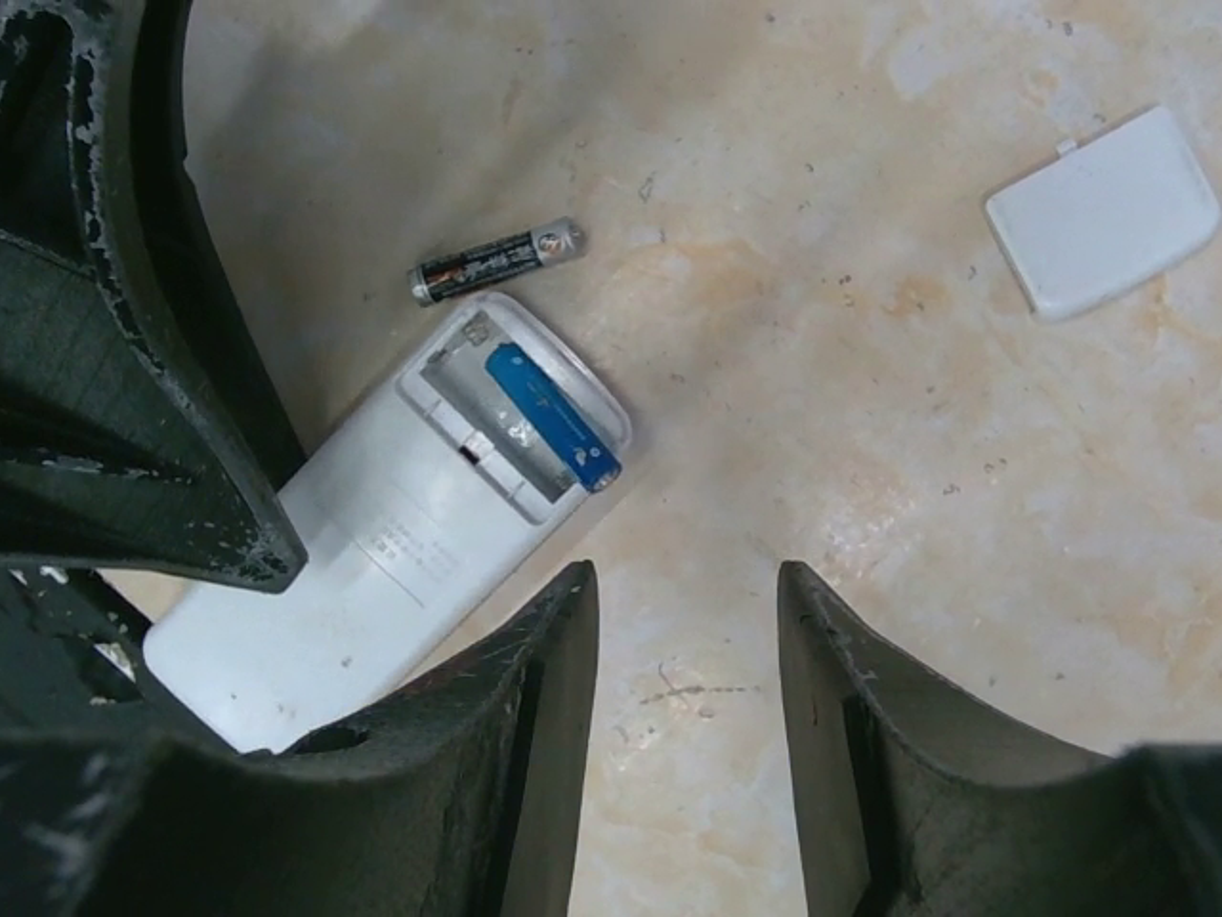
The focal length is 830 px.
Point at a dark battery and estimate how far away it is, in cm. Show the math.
Location: (464, 272)
Opposite edges: (411, 288), (584, 233)
Apparent span = sqrt((584 - 411)**2 + (288 - 233)**2) = 182 px
Actual span ~ 4.4 cm
Depth = focal length * actual span / apparent span = 830 * 4.4 / 182 = 20.1 cm
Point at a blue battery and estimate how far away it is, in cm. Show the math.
Location: (533, 392)
Opposite edges: (497, 350), (608, 482)
Apparent span = sqrt((608 - 497)**2 + (482 - 350)**2) = 172 px
Actual span ~ 4.1 cm
Depth = focal length * actual span / apparent span = 830 * 4.1 / 172 = 19.8 cm
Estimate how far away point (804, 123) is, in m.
0.20
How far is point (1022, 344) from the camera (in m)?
0.21
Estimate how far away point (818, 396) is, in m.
0.21
